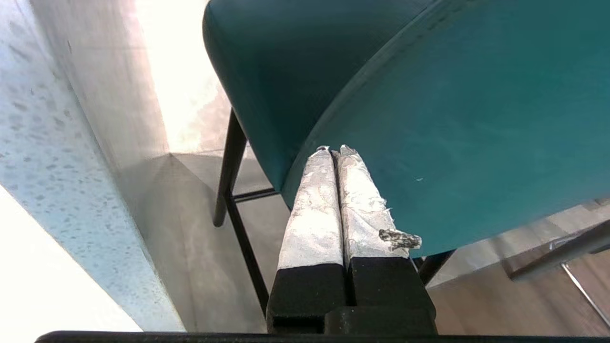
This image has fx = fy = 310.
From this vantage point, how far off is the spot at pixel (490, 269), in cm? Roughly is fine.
about 96 centimeters
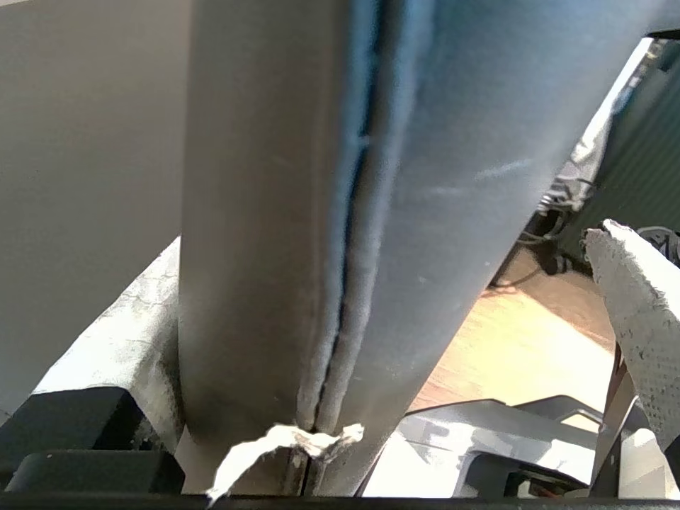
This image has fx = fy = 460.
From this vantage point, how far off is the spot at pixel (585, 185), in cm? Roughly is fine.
about 74 centimeters
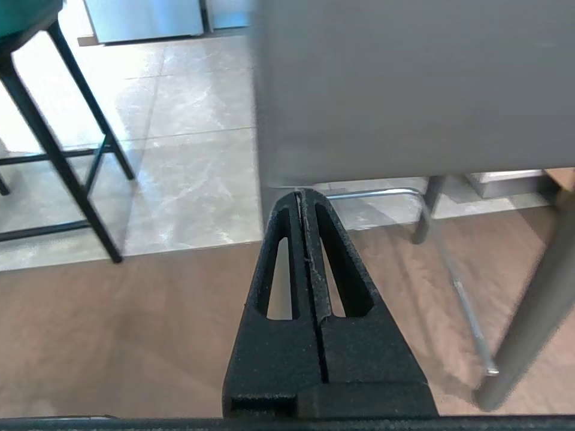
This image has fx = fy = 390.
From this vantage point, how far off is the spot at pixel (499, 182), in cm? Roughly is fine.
about 111 centimeters
